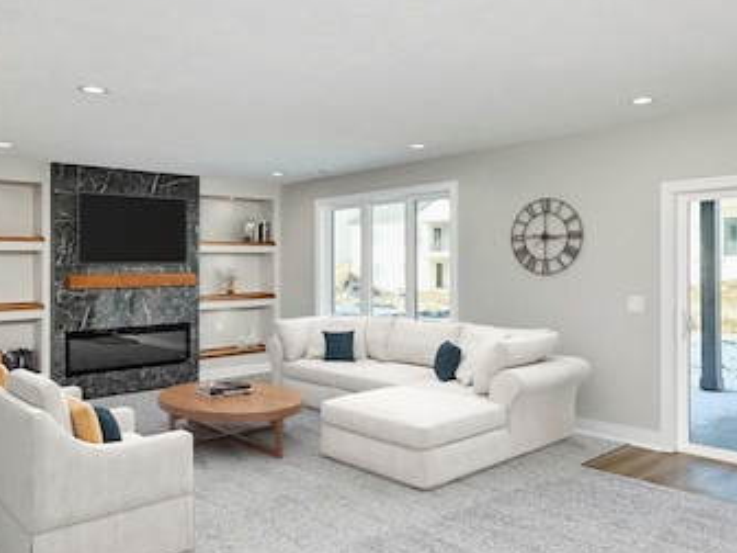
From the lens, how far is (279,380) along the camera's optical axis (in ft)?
22.1

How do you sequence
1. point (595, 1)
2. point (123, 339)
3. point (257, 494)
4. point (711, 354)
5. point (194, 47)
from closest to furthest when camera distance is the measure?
point (595, 1)
point (194, 47)
point (257, 494)
point (711, 354)
point (123, 339)

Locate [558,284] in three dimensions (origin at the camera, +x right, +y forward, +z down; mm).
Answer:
(1638, 5699, 66)

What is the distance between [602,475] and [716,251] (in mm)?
1858

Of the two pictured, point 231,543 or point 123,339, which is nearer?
point 231,543

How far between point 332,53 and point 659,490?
3.27 meters

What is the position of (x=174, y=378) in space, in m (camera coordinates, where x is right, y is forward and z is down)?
(-2.29, 7.83, 1.20)

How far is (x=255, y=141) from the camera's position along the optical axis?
569cm

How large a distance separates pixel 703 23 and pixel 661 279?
2429mm

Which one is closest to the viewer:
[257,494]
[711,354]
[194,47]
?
[194,47]

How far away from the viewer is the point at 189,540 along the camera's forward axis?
3.26 metres

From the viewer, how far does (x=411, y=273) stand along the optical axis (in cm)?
727

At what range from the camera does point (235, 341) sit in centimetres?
873

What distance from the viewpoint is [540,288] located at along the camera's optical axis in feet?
19.2

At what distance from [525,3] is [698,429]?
3683 millimetres

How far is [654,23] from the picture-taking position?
296 cm

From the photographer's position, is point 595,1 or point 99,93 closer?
point 595,1

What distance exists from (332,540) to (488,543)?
79cm

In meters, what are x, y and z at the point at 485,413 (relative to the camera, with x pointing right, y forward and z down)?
(0.80, 4.50, 0.93)

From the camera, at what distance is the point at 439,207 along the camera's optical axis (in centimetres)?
696

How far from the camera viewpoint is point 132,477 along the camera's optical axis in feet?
10.0

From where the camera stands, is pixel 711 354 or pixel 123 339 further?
pixel 123 339

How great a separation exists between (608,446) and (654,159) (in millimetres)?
2233
